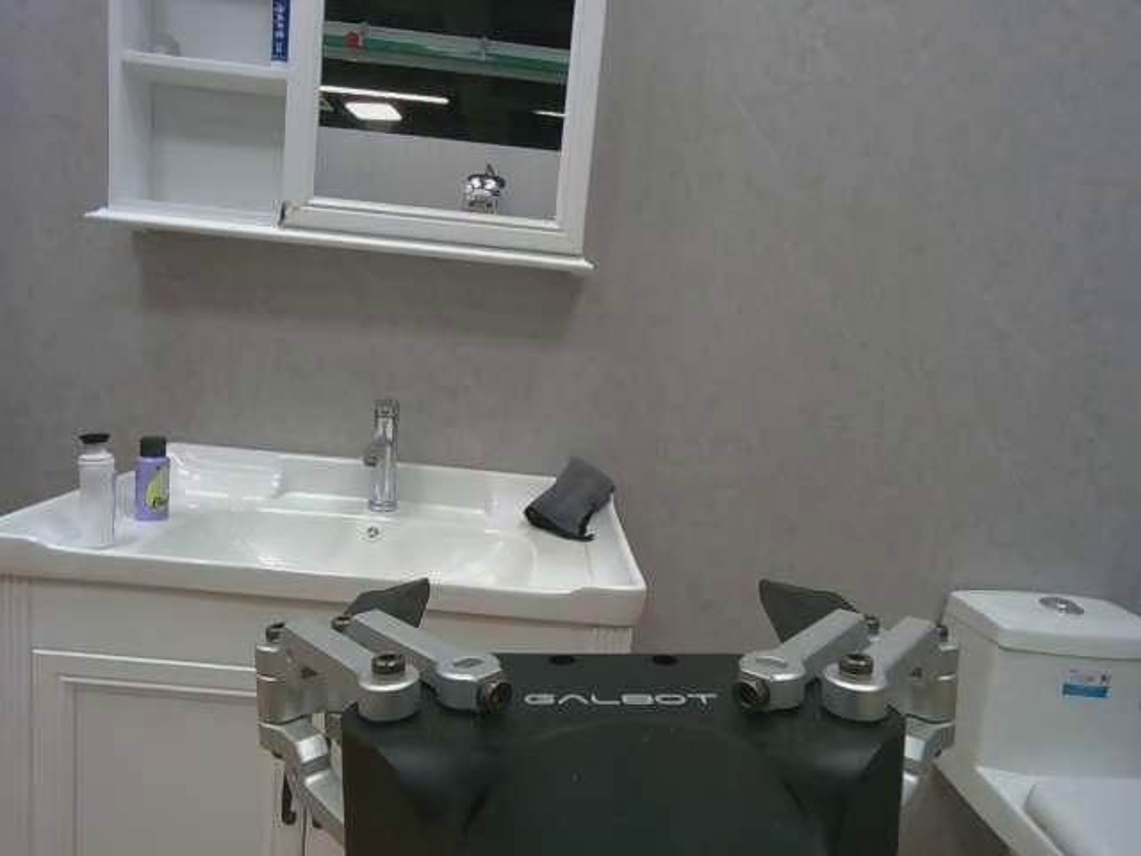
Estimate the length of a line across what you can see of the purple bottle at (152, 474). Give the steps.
Real span ≈ 12.5 cm
Endpoints: (152, 436), (152, 519)
Span in the image = 519 - 436 = 83 px
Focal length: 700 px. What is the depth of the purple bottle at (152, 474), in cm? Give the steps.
Distance = focal length × real span / span in the image = 700 × 12.5 / 83 = 105.4 cm
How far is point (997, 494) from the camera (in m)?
1.322
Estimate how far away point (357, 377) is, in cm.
125.5
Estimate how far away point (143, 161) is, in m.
1.154
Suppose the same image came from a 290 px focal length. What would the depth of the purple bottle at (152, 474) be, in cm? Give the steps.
Distance = focal length × real span / span in the image = 290 × 12.5 / 83 = 43.7 cm
